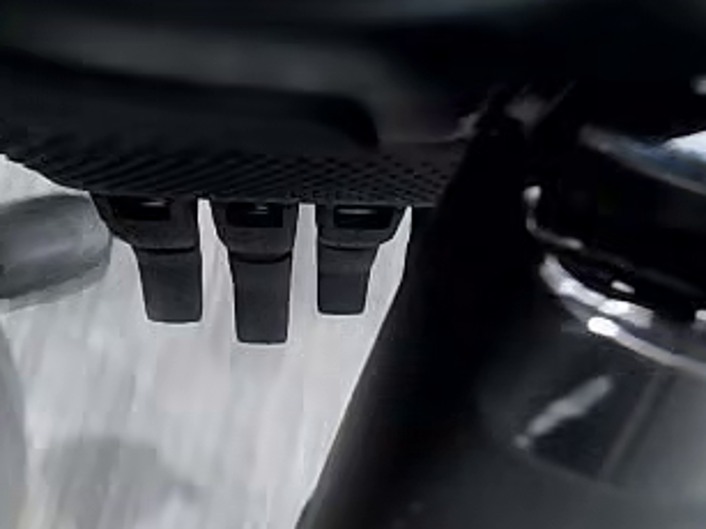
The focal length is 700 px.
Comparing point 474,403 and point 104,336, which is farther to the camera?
point 104,336

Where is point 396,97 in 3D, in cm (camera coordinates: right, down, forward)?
(0.4, -1.5, 6.4)

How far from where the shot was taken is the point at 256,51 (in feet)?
0.20

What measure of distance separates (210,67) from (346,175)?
21 mm

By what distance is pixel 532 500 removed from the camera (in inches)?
2.42

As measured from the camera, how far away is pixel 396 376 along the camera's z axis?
70mm

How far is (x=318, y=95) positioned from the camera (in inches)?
2.48

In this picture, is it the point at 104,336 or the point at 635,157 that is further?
the point at 104,336

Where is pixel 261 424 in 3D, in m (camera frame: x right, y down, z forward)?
(-0.091, 0.157, 0.669)

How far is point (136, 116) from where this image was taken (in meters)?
0.07

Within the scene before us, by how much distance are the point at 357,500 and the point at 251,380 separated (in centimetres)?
61.9

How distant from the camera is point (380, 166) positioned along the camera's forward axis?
0.244ft

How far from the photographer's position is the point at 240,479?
646mm

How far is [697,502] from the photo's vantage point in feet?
0.20

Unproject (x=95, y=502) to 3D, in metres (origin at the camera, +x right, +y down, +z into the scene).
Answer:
(-0.226, 0.209, 0.589)

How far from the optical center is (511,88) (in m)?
0.06

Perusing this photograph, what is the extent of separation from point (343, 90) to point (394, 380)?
0.094 ft

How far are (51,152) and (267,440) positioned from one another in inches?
24.51

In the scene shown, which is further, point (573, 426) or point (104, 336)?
point (104, 336)

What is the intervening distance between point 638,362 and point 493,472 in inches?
0.64
